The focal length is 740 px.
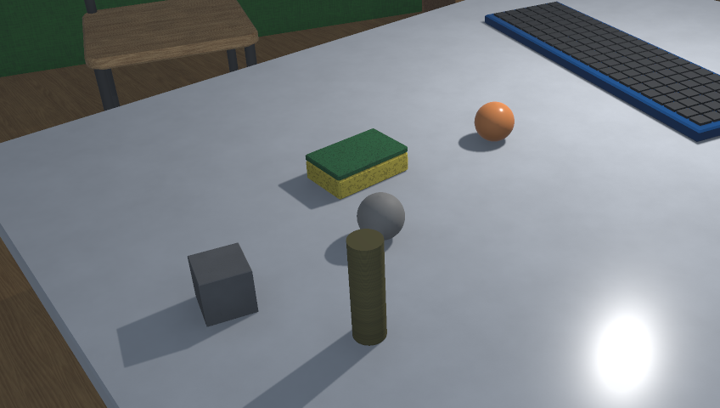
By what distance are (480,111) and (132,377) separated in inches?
17.70

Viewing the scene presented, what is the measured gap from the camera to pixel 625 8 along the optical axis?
1.152 meters

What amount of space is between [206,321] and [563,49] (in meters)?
0.633

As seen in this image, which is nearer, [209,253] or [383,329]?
[383,329]

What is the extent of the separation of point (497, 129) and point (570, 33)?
0.325 meters

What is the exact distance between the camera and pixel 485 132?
78.7 centimetres

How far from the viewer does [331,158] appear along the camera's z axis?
733mm

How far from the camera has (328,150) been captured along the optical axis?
74.7 cm

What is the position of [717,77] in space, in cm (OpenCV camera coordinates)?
(42.5, -15.0, 88.0)

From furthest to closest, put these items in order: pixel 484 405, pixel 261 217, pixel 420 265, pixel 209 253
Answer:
pixel 261 217 → pixel 420 265 → pixel 209 253 → pixel 484 405

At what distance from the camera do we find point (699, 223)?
0.661m

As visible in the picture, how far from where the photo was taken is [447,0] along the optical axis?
2433 millimetres

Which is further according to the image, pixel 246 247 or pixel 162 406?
pixel 246 247

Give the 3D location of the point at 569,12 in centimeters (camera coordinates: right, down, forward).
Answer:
(31.1, -28.5, 109.9)

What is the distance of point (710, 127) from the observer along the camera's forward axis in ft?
2.565

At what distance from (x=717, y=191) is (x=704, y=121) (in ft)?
0.388

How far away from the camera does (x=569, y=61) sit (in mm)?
953
